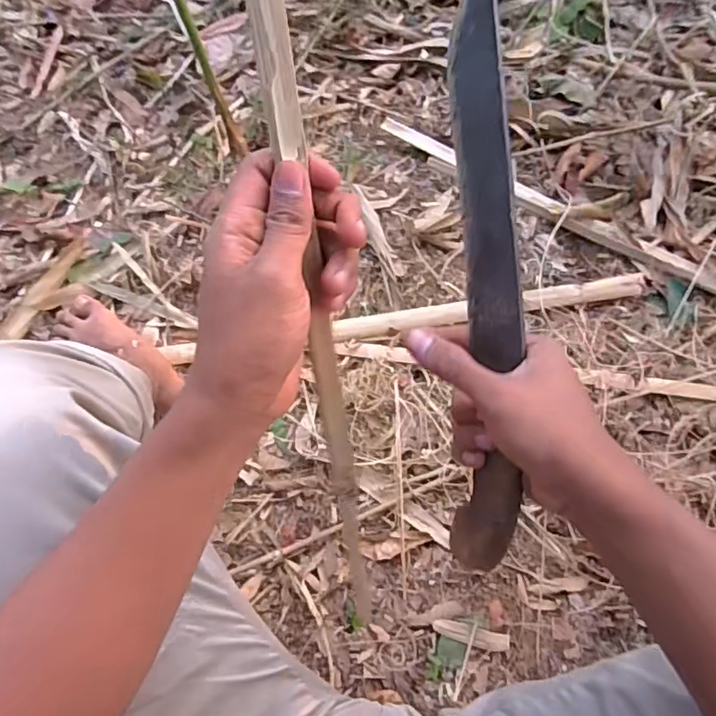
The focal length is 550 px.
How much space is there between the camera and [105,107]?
40.86 inches

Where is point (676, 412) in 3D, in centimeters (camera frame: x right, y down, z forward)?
(41.2, 7.0, 70.2)

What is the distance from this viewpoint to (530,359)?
1.033 feet

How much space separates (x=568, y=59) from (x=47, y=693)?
1.139m

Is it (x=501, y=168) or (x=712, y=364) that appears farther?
(x=712, y=364)

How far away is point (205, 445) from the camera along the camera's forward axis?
262 mm

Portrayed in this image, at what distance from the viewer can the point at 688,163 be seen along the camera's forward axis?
2.797 feet

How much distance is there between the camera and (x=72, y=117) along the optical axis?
1032mm

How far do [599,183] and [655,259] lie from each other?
16.8 centimetres

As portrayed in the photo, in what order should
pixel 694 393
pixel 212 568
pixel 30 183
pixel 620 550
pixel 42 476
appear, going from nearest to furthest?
pixel 620 550 → pixel 42 476 → pixel 212 568 → pixel 694 393 → pixel 30 183

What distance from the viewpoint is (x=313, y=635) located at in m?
0.611

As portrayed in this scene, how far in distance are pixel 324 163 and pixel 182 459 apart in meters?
0.161

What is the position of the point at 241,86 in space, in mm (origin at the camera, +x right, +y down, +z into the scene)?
(-214, -501, 1038)

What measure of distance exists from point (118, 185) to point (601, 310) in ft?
2.623

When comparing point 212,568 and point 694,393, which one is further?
point 694,393

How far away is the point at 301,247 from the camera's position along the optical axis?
0.268 m

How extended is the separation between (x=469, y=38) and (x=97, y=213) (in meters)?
0.776

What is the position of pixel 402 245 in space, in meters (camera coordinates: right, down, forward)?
(0.068, -0.166, 0.822)

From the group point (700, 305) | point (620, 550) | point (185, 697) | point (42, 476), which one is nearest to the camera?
point (620, 550)

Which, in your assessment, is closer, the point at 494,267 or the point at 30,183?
the point at 494,267

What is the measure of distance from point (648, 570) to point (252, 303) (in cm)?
23.7

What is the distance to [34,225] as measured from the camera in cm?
91.7

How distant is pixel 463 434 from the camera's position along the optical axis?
0.328 meters
